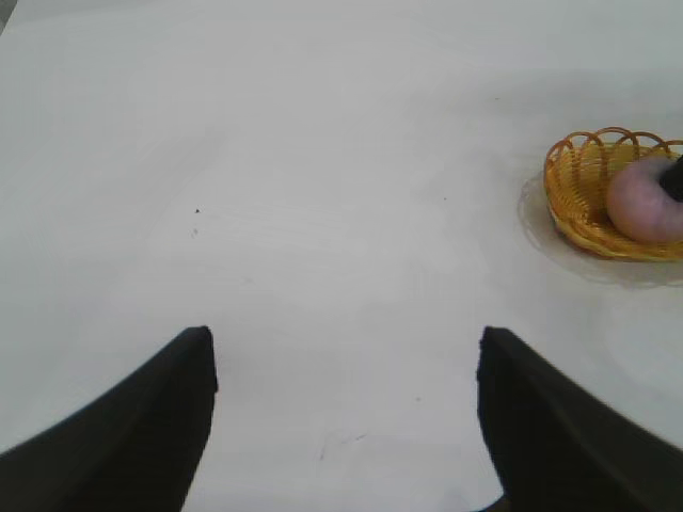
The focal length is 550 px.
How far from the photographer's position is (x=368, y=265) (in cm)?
39.2

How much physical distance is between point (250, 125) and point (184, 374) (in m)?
0.38

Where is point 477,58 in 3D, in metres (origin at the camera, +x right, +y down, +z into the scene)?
(0.126, -0.179, 0.539)

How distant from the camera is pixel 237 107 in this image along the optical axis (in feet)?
1.55

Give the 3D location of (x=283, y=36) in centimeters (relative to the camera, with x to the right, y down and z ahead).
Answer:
(-6.2, -19.8, 53.3)

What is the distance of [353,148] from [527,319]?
192 mm

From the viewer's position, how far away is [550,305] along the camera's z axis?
1.267ft

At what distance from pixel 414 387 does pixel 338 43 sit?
1.133ft

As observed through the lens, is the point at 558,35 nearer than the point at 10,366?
No

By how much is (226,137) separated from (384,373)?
9.16 inches

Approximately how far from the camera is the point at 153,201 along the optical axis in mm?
407

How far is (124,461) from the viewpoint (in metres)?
0.08

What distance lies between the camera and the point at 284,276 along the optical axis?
0.38 meters

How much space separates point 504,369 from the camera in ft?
0.35

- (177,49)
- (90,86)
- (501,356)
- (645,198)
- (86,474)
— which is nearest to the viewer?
(86,474)

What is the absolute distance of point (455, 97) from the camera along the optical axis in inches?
19.84

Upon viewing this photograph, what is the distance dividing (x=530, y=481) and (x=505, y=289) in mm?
307

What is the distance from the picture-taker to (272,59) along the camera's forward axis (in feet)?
1.68

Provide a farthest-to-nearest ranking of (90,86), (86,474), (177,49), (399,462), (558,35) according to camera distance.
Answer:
(558,35)
(177,49)
(90,86)
(399,462)
(86,474)

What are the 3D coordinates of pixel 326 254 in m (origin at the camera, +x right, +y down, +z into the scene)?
(-0.016, 0.009, 0.394)

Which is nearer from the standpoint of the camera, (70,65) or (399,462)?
(399,462)

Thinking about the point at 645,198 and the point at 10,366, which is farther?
the point at 645,198

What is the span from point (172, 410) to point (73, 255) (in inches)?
12.61
